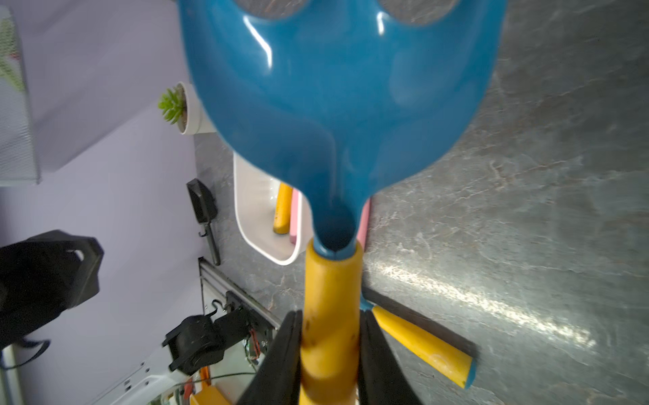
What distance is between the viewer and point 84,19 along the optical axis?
0.502 metres

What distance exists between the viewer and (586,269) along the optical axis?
6.20 inches

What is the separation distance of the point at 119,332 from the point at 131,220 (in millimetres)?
281

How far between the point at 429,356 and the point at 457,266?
0.277 feet

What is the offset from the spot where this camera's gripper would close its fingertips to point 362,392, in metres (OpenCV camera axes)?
(0.008, -0.005, -0.039)

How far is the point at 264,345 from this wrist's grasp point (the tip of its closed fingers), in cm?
46.3

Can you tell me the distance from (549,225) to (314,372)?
20.0cm

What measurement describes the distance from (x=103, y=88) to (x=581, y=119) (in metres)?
0.817

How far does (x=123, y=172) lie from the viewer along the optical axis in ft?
1.884

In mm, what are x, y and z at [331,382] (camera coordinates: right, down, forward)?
(1, 48, 63)

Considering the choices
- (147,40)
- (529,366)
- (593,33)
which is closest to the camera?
(593,33)

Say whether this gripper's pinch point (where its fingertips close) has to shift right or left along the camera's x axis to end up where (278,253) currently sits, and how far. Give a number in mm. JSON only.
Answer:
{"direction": "left", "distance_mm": 68}

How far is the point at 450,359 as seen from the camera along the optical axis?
0.676 ft

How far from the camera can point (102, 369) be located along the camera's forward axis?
23.22 inches

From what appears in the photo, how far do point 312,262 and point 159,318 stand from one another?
2.750 ft

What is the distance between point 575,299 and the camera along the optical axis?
6.41 inches

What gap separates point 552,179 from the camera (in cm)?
16.4

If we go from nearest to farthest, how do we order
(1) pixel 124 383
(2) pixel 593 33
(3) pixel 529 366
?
(2) pixel 593 33
(3) pixel 529 366
(1) pixel 124 383

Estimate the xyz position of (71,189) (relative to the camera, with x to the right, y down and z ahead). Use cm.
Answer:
(-58.0, -1.4, 51.7)

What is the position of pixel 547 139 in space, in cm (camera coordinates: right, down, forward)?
(16.0, -3.9, 16.4)

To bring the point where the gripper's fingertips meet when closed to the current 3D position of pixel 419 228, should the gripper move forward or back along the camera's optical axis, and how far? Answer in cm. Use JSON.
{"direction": "forward", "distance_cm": 13.9}

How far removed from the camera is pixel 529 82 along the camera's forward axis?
0.167 metres

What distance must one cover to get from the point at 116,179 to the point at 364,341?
73.7cm

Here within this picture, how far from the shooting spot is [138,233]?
2.004 feet

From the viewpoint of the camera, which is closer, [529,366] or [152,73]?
[529,366]

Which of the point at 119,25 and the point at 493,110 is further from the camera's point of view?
the point at 119,25
